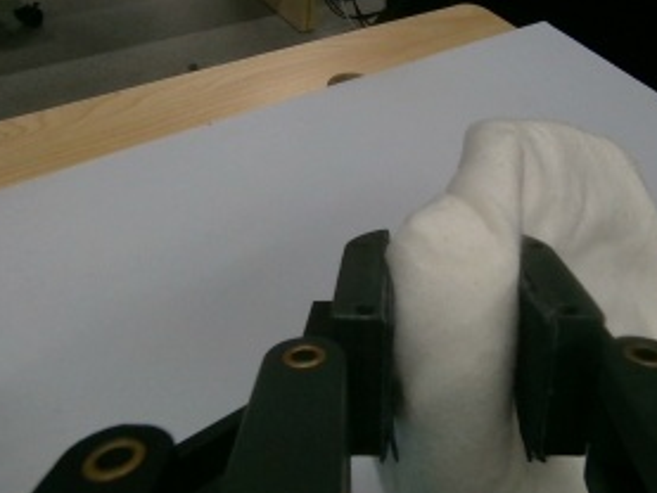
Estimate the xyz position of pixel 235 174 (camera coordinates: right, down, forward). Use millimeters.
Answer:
(-61, -49, 356)

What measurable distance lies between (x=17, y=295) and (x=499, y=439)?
278 millimetres

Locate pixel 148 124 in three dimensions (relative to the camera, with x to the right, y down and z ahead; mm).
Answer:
(-137, -94, 413)

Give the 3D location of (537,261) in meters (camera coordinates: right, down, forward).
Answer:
(0.037, 0.003, 0.089)

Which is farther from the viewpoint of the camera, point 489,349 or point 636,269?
point 636,269

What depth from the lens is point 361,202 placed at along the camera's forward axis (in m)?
0.35

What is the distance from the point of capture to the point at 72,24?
5.174 ft

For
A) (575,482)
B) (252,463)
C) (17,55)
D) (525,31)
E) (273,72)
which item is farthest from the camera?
(17,55)

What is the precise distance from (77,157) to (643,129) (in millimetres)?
463

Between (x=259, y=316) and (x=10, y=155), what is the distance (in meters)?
0.23

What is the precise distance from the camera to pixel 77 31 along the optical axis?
1556 mm

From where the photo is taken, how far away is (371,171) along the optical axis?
368mm

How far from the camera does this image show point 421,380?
0.276 feet

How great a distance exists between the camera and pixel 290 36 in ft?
5.38

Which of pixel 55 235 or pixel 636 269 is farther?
pixel 55 235

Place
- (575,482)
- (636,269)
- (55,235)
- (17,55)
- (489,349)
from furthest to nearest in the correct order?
(17,55) → (55,235) → (636,269) → (575,482) → (489,349)

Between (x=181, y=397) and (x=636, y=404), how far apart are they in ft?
0.76

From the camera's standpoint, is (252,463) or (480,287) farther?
(480,287)

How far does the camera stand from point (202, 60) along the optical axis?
151.9 cm

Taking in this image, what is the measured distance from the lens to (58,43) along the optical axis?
59.54 inches

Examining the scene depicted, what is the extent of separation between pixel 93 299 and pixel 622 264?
257 millimetres

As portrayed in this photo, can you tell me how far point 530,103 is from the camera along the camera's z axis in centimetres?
44.1

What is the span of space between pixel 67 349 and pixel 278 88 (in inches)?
11.00
